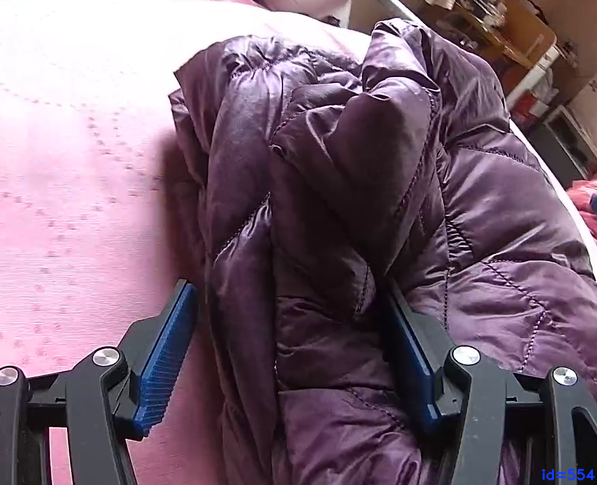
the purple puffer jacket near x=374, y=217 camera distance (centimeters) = 9.8
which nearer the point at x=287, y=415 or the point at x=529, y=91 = point at x=287, y=415
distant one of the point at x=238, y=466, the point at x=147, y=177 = point at x=147, y=177
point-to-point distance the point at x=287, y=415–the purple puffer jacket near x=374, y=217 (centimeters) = 6.2
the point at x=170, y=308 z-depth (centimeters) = 10.0
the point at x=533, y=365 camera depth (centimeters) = 9.2
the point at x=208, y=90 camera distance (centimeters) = 14.6
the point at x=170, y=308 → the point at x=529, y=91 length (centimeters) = 258.1
